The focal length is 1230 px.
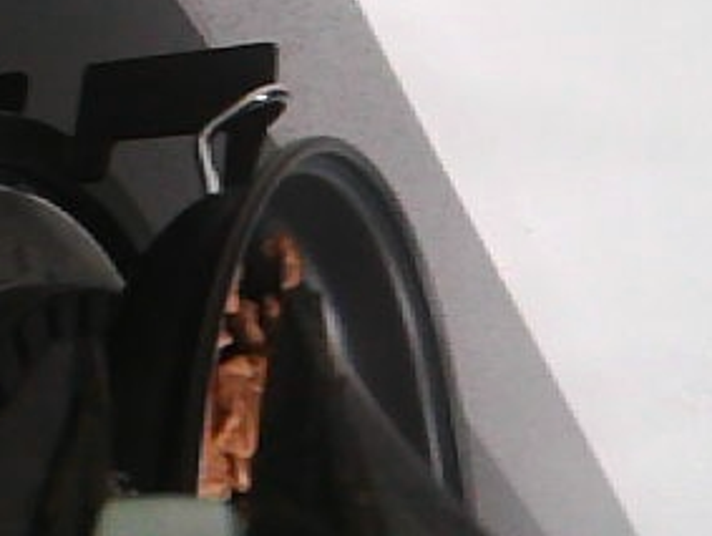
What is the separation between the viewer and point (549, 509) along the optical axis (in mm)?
771

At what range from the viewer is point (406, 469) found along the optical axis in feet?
0.332

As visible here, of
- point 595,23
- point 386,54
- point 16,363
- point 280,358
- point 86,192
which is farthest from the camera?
point 386,54

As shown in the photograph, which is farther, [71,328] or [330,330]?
[330,330]

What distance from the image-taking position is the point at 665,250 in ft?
2.085

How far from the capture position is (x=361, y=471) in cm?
9.8

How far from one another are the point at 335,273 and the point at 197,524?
7.36 inches

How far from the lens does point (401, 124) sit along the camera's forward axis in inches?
21.37

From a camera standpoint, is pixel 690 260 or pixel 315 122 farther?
pixel 690 260

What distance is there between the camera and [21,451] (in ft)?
0.319

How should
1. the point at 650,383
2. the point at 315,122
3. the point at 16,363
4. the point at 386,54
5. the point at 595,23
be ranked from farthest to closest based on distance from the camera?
the point at 650,383, the point at 386,54, the point at 595,23, the point at 315,122, the point at 16,363

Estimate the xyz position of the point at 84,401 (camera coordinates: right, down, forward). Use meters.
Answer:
(-0.024, 0.012, 0.110)

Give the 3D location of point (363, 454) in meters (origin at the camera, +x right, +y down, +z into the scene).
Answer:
(0.000, 0.015, 0.102)

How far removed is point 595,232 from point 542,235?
0.027m

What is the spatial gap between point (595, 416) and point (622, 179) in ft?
0.985

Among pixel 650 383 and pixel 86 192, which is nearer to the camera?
pixel 86 192

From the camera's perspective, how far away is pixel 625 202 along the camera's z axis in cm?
60.2

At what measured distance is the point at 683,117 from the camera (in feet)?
1.747

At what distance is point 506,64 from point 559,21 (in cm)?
3.7

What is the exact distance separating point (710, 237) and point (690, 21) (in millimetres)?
164

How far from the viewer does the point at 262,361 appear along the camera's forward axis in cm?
24.8

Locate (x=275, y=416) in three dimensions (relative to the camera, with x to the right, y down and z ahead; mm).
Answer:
(-8, 14, 121)

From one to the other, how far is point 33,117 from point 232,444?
0.098 m
